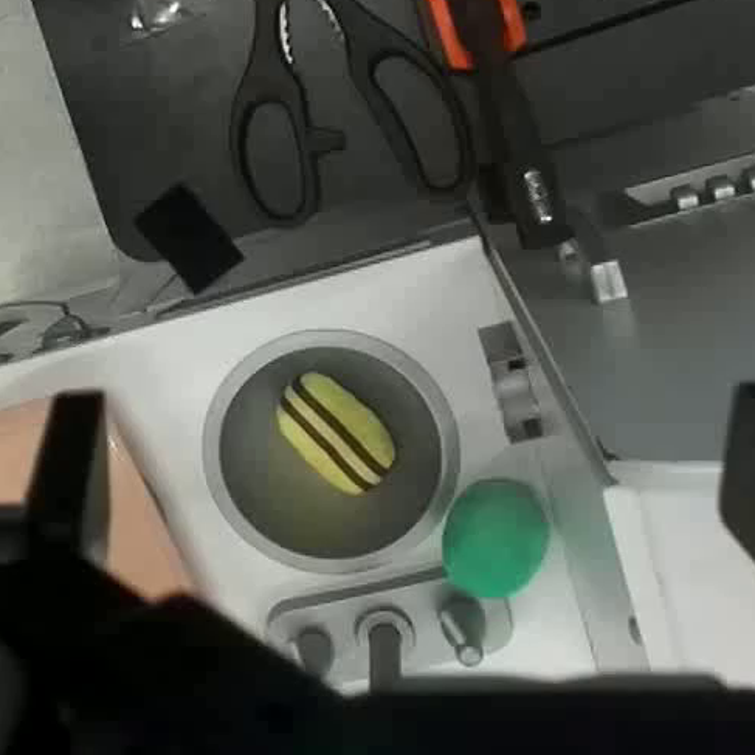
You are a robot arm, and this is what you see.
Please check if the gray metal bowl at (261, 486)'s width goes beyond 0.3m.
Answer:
No
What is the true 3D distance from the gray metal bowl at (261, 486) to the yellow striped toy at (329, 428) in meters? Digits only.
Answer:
0.062
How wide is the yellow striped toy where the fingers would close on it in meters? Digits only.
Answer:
0.055
